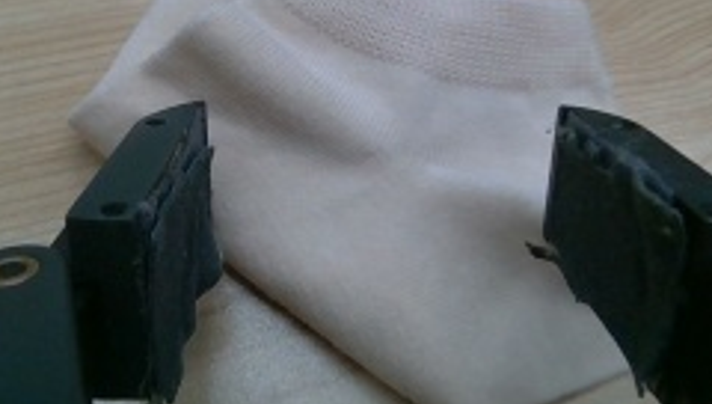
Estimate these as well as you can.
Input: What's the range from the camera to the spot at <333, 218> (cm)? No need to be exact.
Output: Depth: 11 cm.
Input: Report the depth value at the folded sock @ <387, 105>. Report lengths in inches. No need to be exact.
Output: The folded sock @ <387, 105> sits about 4 in away.
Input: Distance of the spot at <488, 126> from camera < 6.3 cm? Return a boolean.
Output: False
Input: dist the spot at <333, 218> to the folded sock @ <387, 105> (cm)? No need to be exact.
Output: Roughly 2 cm.
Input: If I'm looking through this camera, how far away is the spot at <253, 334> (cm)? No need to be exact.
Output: The depth is 11 cm.
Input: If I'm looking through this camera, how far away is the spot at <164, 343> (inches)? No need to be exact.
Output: Its depth is about 3 in.
